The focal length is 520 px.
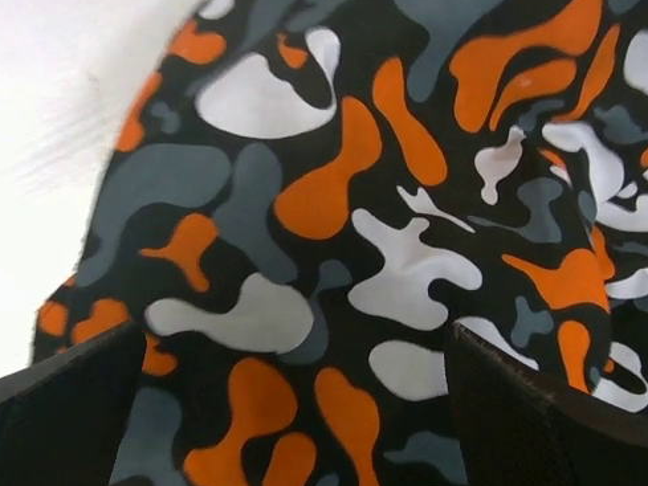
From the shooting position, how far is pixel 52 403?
9.4 cm

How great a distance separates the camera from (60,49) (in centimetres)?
23.9

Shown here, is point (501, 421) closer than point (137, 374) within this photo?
Yes

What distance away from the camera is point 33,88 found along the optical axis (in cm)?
23.7

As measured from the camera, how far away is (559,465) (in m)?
0.078

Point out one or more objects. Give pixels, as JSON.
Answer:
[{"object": "fabric", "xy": [324, 243]}]

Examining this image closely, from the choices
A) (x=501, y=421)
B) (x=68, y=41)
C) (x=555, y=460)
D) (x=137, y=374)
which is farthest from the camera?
(x=68, y=41)

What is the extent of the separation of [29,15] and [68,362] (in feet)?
0.654

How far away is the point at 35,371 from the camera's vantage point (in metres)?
0.101

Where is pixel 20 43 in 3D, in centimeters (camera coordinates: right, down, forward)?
(-13.7, -9.0, 23.5)

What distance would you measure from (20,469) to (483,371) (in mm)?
91

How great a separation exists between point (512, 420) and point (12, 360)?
0.228 metres

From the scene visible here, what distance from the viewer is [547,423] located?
3.25 inches

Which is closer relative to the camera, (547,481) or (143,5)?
(547,481)

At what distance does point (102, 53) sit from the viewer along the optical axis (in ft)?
0.799

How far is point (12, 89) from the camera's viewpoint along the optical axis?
0.235 metres

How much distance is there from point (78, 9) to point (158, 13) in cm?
3.5

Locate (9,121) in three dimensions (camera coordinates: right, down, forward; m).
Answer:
(-0.143, -0.055, 0.234)
